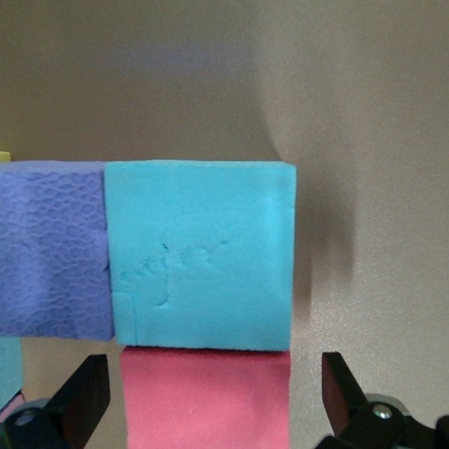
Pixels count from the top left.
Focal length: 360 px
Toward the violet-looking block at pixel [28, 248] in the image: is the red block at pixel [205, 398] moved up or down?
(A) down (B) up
B
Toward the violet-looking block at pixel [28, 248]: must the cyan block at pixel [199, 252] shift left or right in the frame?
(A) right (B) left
B
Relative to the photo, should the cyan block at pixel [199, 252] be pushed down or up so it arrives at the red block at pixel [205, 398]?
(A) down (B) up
A
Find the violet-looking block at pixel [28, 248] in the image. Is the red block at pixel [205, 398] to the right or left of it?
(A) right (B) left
A
